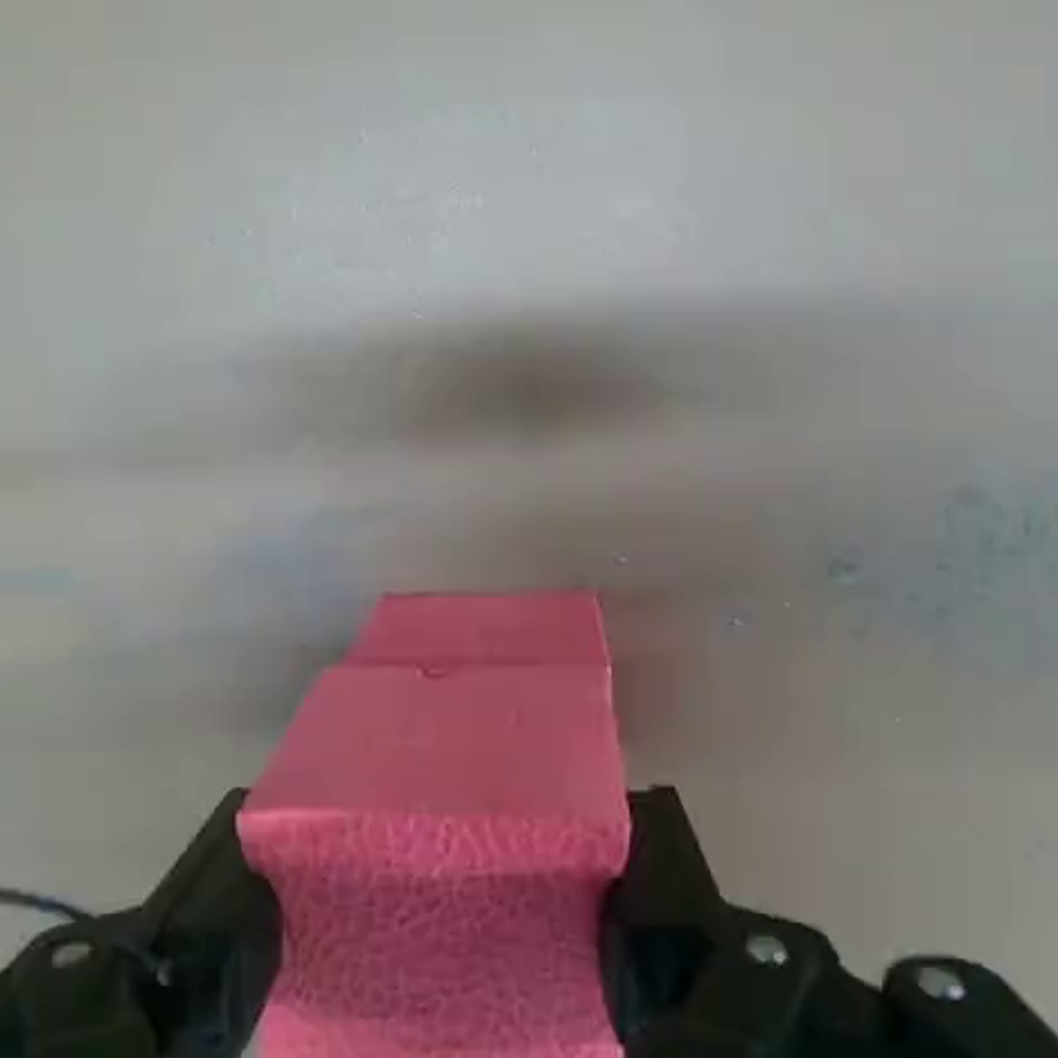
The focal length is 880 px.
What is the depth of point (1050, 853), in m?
0.271
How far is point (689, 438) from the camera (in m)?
0.238
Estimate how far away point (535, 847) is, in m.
0.115
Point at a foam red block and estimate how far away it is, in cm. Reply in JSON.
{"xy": [436, 817], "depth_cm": 11.5}
